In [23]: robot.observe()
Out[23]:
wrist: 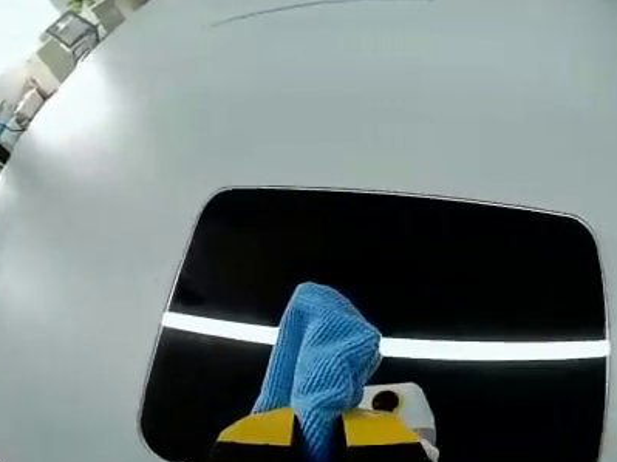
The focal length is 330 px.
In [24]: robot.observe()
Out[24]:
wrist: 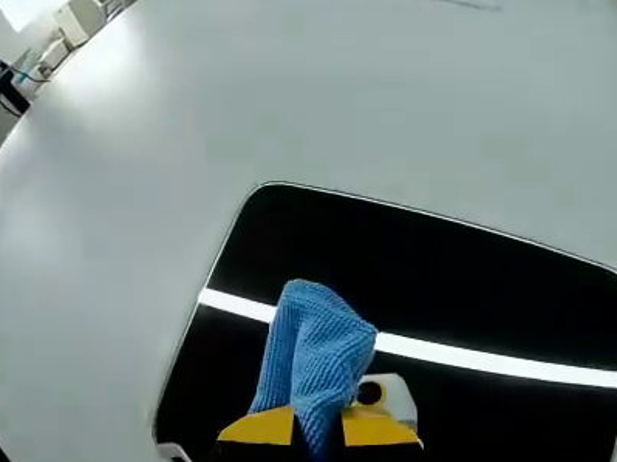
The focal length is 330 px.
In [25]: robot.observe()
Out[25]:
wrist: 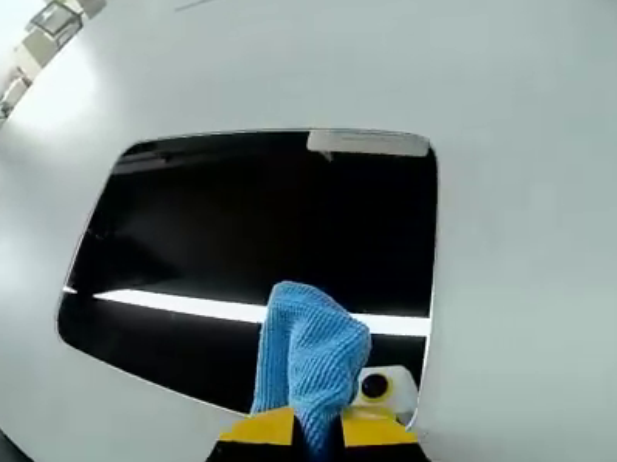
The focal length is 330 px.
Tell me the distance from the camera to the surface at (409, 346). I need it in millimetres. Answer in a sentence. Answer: From the viewpoint of this photo, the surface at (409, 346) is 129 millimeters away.
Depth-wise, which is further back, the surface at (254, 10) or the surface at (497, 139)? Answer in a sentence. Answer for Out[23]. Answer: Depth comparison of the surface at (254, 10) and the surface at (497, 139): the farther is the surface at (254, 10).
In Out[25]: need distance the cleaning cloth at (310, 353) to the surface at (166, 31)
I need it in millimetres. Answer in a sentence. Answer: distance from the cleaning cloth at (310, 353) to the surface at (166, 31) is roughly 453 millimeters
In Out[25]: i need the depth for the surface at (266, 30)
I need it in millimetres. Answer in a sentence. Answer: The range from the camera to the surface at (266, 30) is 288 millimeters.
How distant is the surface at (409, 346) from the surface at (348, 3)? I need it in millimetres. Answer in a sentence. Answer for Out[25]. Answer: The segment joining the surface at (348, 3) and the surface at (409, 346) has a length of 343 millimeters.
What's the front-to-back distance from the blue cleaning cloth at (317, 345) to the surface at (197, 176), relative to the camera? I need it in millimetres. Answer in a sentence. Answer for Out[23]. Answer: The distance from the camera to the surface at (197, 176) minus the distance to the blue cleaning cloth at (317, 345) comes out to 109 millimeters.
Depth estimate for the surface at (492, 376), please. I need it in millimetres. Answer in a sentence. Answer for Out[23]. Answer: Measured from the camera, the surface at (492, 376) is 114 millimeters away.
